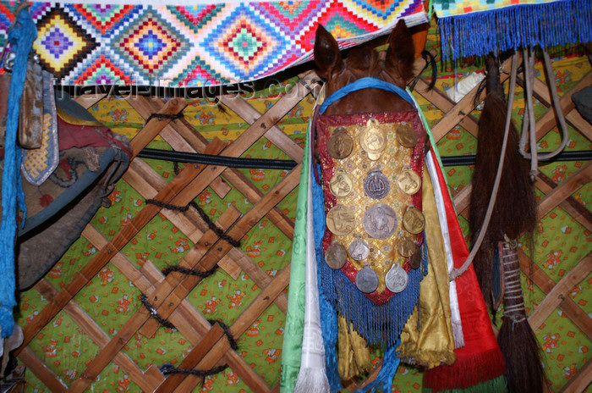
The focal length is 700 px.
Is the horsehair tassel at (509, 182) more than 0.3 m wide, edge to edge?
No
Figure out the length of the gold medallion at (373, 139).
Approximately 0.07 m
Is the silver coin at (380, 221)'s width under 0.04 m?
No
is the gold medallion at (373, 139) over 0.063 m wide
No
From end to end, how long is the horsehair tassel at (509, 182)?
Approximately 0.52 m
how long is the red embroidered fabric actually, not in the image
Approximately 0.47 m
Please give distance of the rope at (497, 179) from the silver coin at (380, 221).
Approximately 0.33 m
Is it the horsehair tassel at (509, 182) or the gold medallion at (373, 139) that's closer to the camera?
The gold medallion
